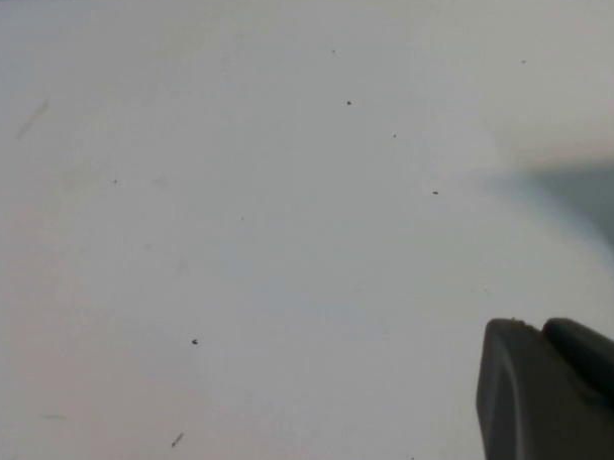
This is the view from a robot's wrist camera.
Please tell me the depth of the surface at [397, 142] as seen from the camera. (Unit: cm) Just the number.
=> 39.7
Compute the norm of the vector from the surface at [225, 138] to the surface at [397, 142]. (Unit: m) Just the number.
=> 0.115
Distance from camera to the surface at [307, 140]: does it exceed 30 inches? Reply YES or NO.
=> NO
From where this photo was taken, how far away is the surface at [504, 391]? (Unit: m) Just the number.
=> 0.096
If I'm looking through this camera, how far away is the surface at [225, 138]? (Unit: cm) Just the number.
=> 41.4
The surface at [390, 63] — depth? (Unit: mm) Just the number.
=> 455
